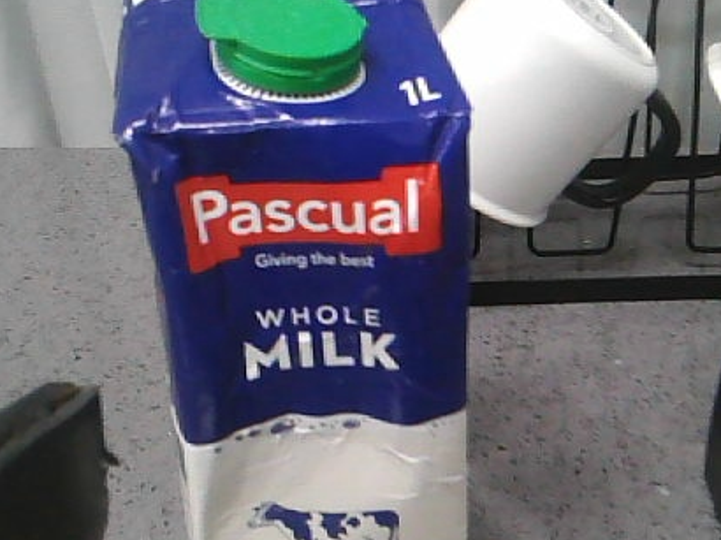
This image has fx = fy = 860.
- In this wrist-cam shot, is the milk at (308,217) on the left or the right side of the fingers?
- left
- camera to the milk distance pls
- 18.2 centimetres
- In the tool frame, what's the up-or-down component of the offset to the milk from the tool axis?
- 1.2 centimetres up
